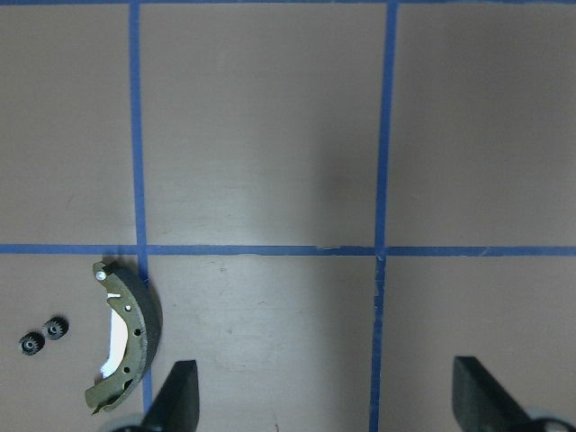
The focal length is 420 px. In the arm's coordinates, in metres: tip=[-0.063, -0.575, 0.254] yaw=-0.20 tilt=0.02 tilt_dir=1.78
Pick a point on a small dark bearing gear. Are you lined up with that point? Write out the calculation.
Small dark bearing gear: at (32, 342)
Where the gripper would land: (307, 251)
Offset right in the image ≈ -0.286 m
Offset up in the image ≈ -0.091 m
Image right, in the arm's axes = (cos(yaw), sin(yaw)) = (cos(-0.20), sin(-0.20)) = (0.980, -0.199)
Image up, in the arm's axes = (-sin(yaw), cos(yaw)) = (0.199, 0.980)
Move = offset right × image right + offset up × image up = -0.286 × (0.980, -0.199) + (-0.091) × (0.199, 0.980) = (-0.298, -0.032) m
Goal = tip + move = (-0.063, -0.575) + (-0.298, -0.032) = (-0.361, -0.607) m
Distance to move = √((-0.298)² + (-0.032)²) = 0.300 m
Lined up (within 0.02 m)? 0.300 ≥ 0.02, so no
